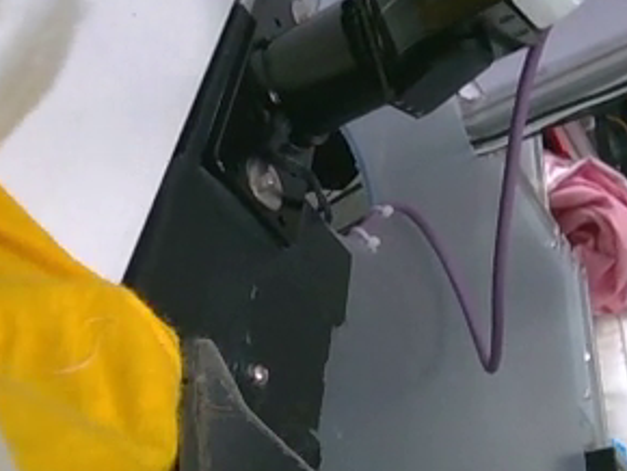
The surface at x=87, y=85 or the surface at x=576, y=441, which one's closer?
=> surface at x=87, y=85
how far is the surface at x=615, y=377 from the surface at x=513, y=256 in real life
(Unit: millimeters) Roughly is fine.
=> 389
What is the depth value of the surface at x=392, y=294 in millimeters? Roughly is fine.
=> 541
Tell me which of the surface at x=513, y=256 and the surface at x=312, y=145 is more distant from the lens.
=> surface at x=513, y=256
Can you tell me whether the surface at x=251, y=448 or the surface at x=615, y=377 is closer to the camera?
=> surface at x=251, y=448
